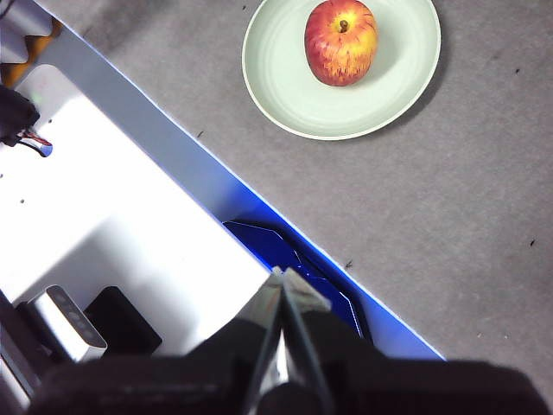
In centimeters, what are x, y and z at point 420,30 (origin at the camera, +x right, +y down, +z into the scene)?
(13.9, -17.8, 39.7)

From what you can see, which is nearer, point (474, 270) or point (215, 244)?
point (474, 270)

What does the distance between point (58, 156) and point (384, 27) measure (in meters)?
0.41

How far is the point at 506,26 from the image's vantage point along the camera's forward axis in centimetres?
39.1

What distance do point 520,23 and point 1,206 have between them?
625mm

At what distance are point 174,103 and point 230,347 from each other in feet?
1.39

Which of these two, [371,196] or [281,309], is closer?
[281,309]

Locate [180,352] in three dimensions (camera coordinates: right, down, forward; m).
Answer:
(-0.107, 0.151, 0.405)

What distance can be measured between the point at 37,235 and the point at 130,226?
0.12m

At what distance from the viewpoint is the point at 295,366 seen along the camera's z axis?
10.0 centimetres

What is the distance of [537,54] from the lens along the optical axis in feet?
1.24

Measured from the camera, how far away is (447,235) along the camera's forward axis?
368 mm

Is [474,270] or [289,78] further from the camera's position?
[289,78]

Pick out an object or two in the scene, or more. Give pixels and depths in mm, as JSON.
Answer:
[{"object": "plate", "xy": [285, 86], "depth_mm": 431}, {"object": "apple", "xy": [341, 41], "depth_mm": 354}]

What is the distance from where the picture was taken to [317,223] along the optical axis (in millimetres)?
398

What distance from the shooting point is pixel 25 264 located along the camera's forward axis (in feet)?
1.52

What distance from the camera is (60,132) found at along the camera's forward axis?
1.605ft

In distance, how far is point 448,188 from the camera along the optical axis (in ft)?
1.23
